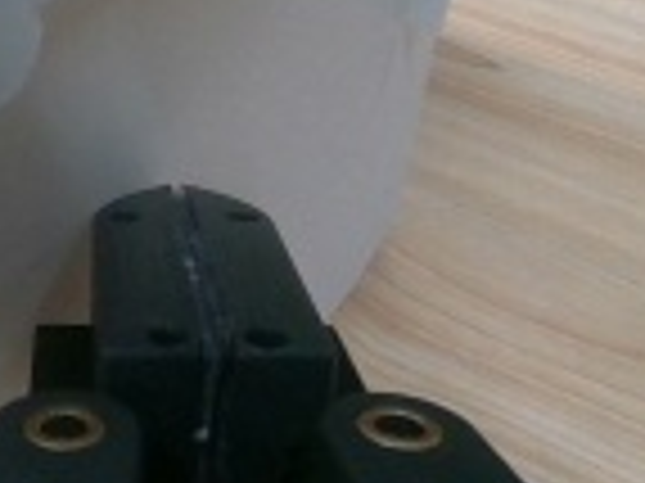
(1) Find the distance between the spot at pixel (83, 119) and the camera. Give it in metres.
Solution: about 0.088 m
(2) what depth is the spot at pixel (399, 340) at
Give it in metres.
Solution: about 0.197 m
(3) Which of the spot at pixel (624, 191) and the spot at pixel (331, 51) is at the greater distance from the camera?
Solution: the spot at pixel (624, 191)
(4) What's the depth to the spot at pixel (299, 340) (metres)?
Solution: about 0.079 m
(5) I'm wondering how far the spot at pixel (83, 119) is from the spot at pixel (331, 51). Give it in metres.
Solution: about 0.069 m
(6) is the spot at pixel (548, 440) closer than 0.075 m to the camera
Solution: no
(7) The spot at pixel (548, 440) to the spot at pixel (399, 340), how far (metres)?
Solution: about 0.031 m
